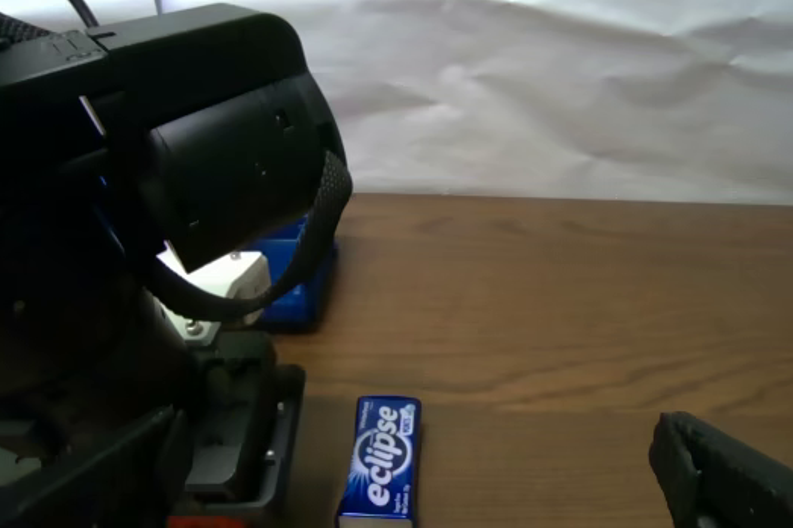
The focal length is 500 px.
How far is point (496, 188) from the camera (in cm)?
60.6
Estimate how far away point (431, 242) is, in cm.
51.5
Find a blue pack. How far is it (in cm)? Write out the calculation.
Pixel: (379, 490)
Endpoints: (352, 460), (416, 464)
Size in the image = sqrt((416 - 352)^2 + (464 - 460)^2) = 64 px
Physical size ≈ 3.3 cm
Depth = focal length * physical size / size in the image = 500 * 3.3 / 64 = 25.8 cm
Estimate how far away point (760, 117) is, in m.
0.559
